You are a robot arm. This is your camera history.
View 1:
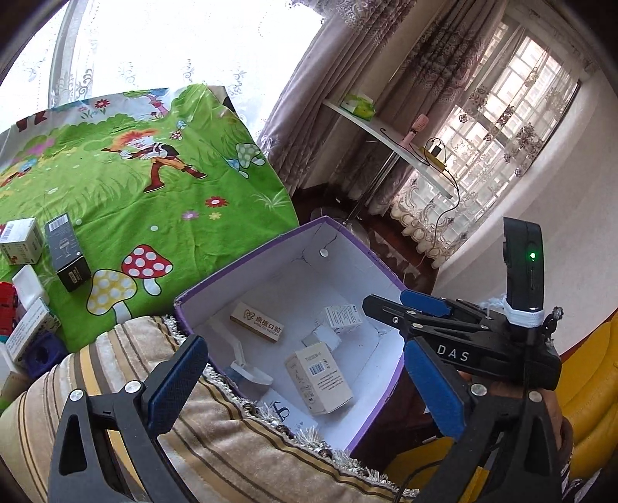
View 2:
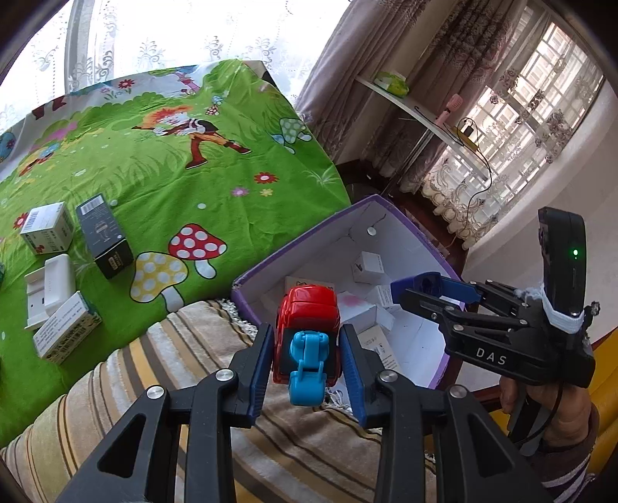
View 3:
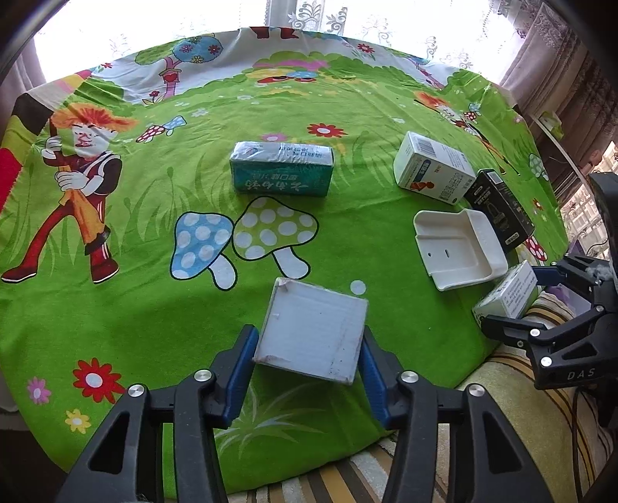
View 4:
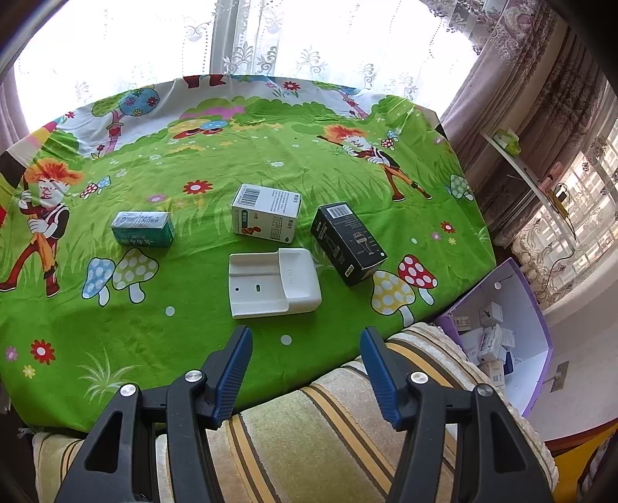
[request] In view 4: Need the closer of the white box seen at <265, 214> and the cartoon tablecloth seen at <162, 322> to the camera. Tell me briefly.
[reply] The closer one is the cartoon tablecloth.
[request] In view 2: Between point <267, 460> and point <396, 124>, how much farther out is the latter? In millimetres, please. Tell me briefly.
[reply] Point <396, 124> is farther by 1196 mm.
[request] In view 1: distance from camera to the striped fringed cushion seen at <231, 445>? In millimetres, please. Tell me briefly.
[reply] The striped fringed cushion seen at <231, 445> sits about 105 mm away.
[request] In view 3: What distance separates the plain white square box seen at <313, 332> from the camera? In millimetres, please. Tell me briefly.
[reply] Roughly 101 mm.
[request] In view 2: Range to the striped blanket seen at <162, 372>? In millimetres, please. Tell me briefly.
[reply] The striped blanket seen at <162, 372> sits about 116 mm away.
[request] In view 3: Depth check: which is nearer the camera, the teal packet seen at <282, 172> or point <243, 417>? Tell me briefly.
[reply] Point <243, 417> is nearer the lens.
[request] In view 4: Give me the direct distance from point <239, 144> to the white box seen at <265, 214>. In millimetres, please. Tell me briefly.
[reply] 214 mm or so.
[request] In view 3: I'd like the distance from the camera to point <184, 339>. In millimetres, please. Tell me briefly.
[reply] 119 mm from the camera.
